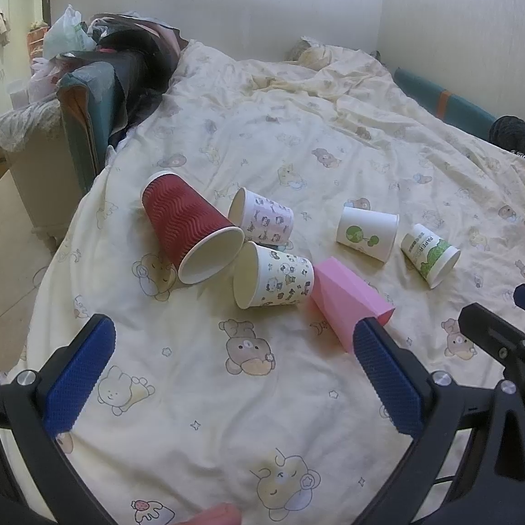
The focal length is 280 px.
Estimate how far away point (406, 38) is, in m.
1.132
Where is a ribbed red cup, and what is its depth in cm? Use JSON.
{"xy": [199, 240], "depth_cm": 27.6}
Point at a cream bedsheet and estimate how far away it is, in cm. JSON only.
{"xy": [174, 434], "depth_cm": 18.4}
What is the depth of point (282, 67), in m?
1.190
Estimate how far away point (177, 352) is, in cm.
25.7
